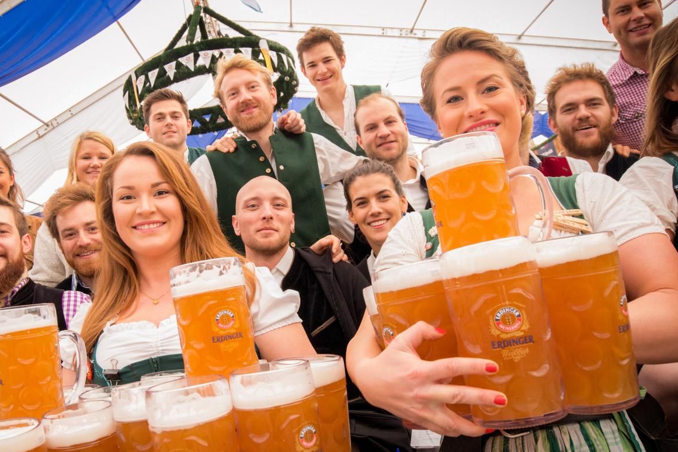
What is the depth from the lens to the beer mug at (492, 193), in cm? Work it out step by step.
Edges: (430, 210), (547, 187)
Physical size across the line of sight ≈ 19.1 cm
Apparent size = √((547 − 430)² + (210 − 187)²) = 119 px
Focal length ≈ 510 px
Distance = focal length × physical size ÷ apparent size = 510 × 19.1 ÷ 119 = 81.9 cm
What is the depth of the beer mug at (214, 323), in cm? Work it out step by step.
Edges: (205, 260), (224, 376)
Physical size across the line of sight ≈ 25.2 cm
Apparent size = √((224 − 205)² + (376 − 260)²) = 118 px
Distance = focal length × physical size ÷ apparent size = 510 × 25.2 ÷ 118 = 108.9 cm
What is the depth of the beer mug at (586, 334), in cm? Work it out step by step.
Edges: (573, 236), (607, 413)
Physical size across the line of sight ≈ 28.1 cm
Apparent size = √((607 − 573)² + (413 − 236)²) = 180 px
Distance = focal length × physical size ÷ apparent size = 510 × 28.1 ÷ 180 = 79.6 cm
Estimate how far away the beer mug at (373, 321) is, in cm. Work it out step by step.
Edges: (366, 286), (382, 349)
Physical size across the line of sight ≈ 13.7 cm
Apparent size = √((382 − 366)² + (349 − 286)²) = 65 px
Distance = focal length × physical size ÷ apparent size = 510 × 13.7 ÷ 65 = 107.5 cm
